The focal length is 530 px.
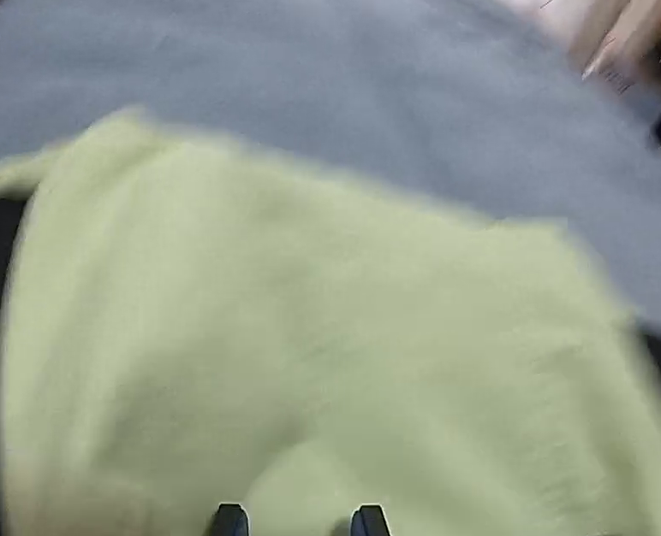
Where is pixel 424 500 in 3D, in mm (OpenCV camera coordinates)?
(27, 63, 135)

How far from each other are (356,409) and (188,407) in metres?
0.048

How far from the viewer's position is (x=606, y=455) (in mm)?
170

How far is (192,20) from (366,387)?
10.44 inches

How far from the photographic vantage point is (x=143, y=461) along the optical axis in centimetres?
11.2

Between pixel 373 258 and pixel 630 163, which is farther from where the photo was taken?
pixel 630 163

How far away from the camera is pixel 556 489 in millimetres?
153

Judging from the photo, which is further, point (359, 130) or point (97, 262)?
point (359, 130)

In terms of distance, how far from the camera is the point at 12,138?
0.179m

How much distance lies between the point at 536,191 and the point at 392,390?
8.67 inches

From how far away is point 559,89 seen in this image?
1.806 feet

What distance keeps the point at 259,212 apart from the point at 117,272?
0.055 metres

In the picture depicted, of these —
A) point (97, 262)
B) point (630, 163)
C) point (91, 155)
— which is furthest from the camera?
point (630, 163)

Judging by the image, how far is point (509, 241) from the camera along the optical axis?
0.234 metres

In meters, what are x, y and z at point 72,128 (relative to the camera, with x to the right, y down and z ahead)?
(-0.102, -0.062, 0.194)

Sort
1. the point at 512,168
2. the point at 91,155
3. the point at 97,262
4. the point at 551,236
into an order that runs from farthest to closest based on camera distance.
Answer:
the point at 512,168, the point at 551,236, the point at 91,155, the point at 97,262

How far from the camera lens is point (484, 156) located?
0.321 meters

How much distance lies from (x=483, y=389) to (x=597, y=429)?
2.13 inches

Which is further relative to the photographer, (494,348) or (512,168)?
(512,168)

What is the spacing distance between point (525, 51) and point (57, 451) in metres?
0.676

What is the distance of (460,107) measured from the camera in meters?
0.363

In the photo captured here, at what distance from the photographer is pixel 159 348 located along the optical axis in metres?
0.129

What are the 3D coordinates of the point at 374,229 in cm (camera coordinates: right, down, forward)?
(1.7, -1.5, 20.1)
